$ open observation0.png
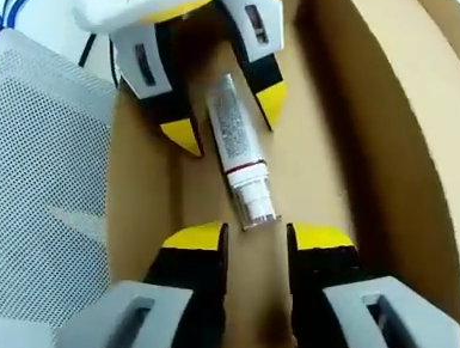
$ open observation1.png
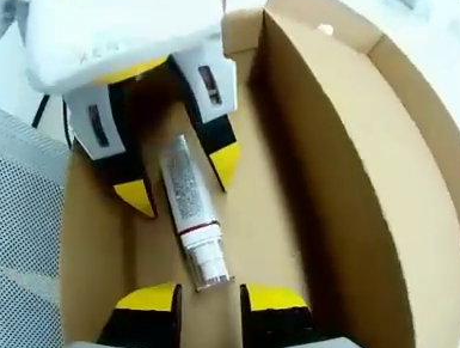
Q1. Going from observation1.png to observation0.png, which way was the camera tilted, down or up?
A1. Down

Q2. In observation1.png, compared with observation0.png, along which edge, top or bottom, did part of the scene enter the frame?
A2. Top

